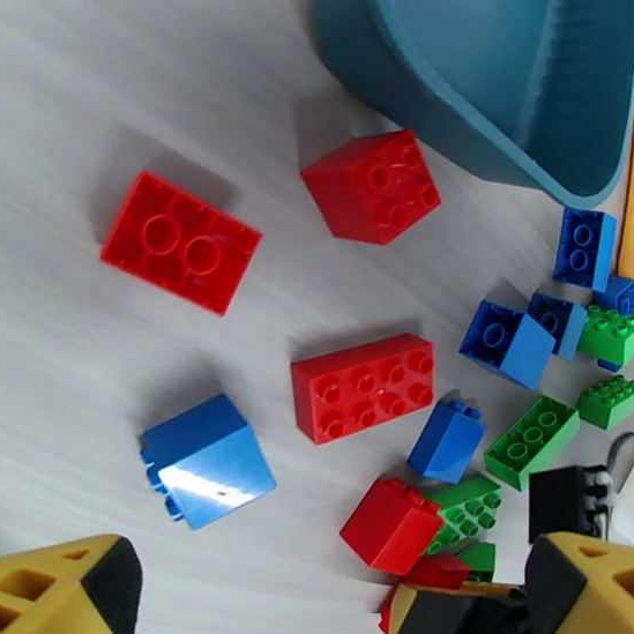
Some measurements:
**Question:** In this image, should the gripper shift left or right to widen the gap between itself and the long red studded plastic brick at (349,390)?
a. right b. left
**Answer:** b

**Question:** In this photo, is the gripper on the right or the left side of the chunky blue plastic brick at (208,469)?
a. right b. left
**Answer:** a

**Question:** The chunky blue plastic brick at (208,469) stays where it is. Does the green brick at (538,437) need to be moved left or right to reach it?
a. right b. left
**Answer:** b

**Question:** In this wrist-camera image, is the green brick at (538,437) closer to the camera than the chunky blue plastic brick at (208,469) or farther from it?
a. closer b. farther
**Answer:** b

